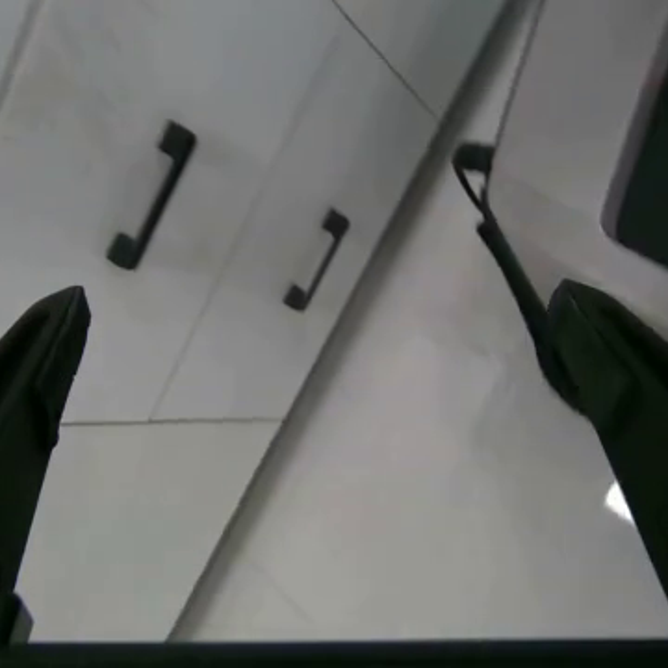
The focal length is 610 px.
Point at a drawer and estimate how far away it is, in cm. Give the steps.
Location: (362, 136)
Edges: (224, 417), (390, 75)
Apparent size = √((390 - 224)² + (417 - 75)²) = 380 px
Real size ≈ 33.2 cm
Distance from the camera = focal length × real size / apparent size = 610 × 33.2 / 380 = 53.3 cm
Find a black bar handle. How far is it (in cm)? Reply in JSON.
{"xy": [177, 145], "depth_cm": 38.7}
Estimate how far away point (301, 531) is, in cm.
75.8
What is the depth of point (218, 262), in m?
0.475
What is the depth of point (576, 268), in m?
0.443
